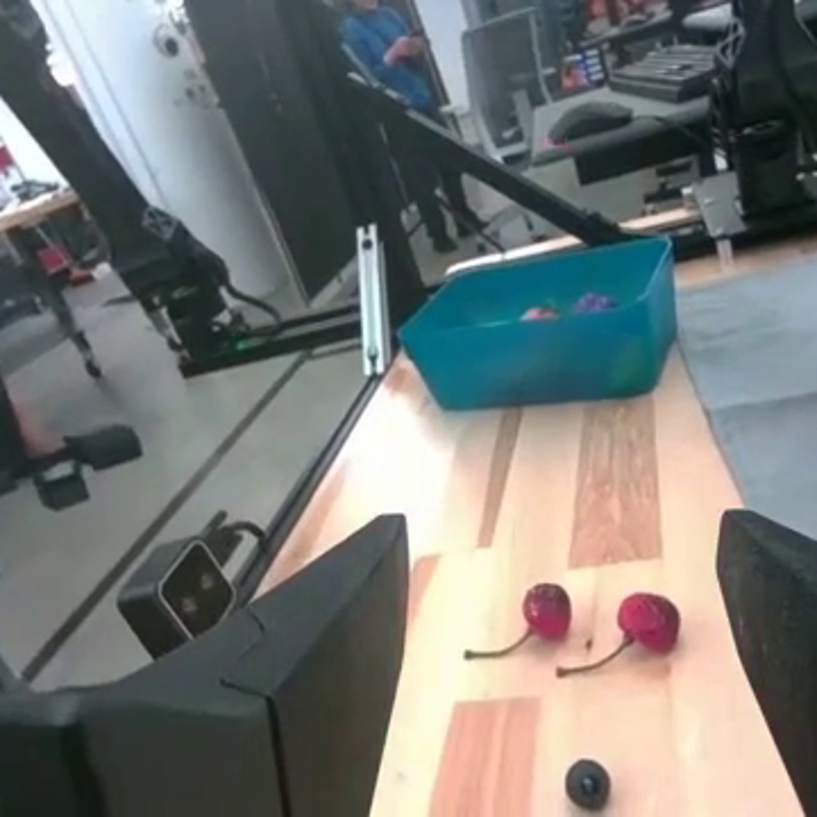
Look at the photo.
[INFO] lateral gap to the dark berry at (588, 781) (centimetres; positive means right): 2.2
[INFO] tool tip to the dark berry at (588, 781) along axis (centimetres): 9.5
